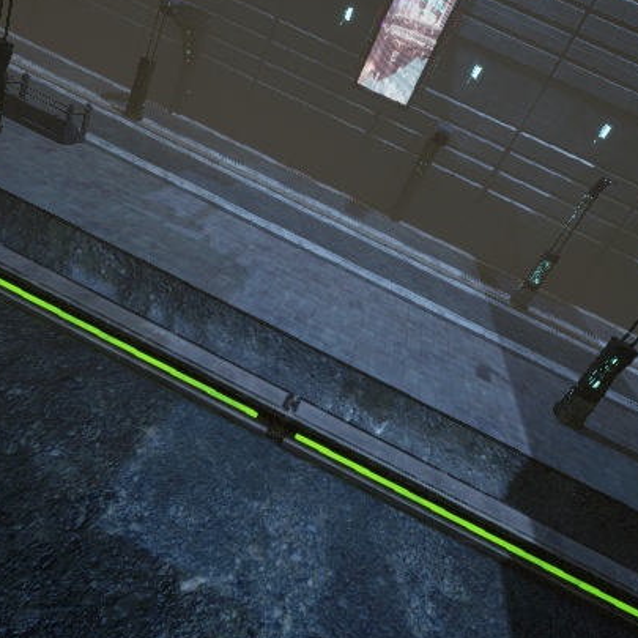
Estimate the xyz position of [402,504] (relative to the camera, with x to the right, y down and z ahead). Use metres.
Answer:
(1.53, 3.38, 9.82)

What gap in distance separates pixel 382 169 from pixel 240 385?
16.9 metres

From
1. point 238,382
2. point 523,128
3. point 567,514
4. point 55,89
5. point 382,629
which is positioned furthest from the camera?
point 523,128

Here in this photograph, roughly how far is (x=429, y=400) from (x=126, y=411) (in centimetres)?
627

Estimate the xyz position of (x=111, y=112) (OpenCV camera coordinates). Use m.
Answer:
(-8.56, -8.52, 19.71)

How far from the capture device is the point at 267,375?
1102 cm

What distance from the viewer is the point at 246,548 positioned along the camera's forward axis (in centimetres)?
788

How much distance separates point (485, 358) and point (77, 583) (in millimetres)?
11409

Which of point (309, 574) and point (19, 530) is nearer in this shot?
point (19, 530)

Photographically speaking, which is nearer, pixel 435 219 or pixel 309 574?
pixel 309 574

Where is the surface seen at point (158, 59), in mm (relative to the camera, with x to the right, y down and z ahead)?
(-7940, -12853, 23434)

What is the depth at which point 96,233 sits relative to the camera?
11298 millimetres

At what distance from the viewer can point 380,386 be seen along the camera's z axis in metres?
11.3

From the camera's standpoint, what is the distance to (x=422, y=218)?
2415cm

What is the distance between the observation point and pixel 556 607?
379 inches

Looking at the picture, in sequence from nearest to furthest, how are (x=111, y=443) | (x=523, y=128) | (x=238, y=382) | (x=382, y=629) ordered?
1. (x=382, y=629)
2. (x=111, y=443)
3. (x=238, y=382)
4. (x=523, y=128)

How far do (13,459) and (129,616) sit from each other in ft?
9.14

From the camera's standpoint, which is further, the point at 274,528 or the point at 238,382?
the point at 238,382

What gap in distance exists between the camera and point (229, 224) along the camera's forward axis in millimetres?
14997

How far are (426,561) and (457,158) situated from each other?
1817 centimetres

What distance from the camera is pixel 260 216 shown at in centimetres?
1669

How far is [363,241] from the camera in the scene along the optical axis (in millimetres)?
19028

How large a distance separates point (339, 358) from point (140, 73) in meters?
15.2
